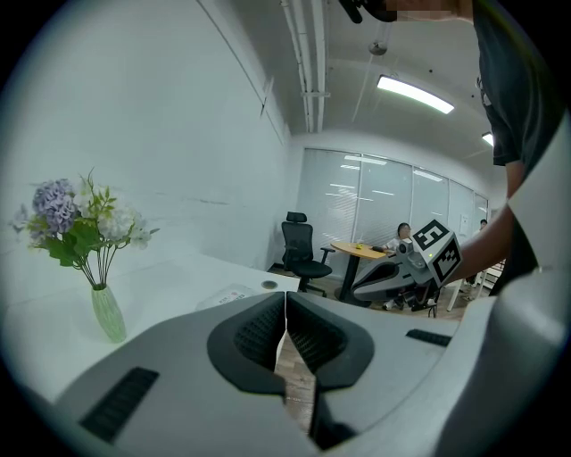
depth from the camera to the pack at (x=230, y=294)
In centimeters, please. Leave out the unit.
36.4

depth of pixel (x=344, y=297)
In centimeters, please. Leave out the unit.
189.1

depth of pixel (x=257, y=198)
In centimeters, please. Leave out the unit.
152.3

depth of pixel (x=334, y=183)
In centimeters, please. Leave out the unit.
255.3

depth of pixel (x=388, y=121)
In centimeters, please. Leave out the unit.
213.2

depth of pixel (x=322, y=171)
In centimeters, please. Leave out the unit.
257.3

